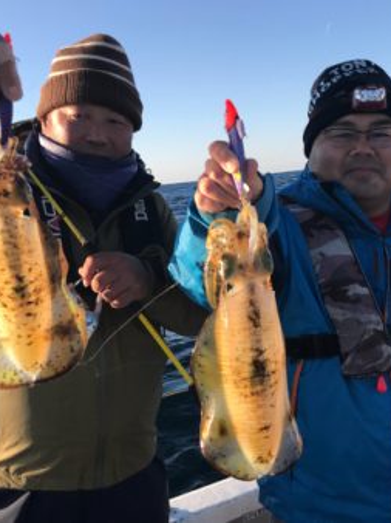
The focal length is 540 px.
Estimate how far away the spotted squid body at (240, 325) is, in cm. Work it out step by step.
Opposite edges: (216, 219), (257, 479)
Physical size ≈ 28.4 cm
Size in pixels = √((257 - 216)² + (479 - 219)²) = 263 px
Depth = focal length · physical size / size in pixels = 540 · 28.4 / 263 = 58.3 cm
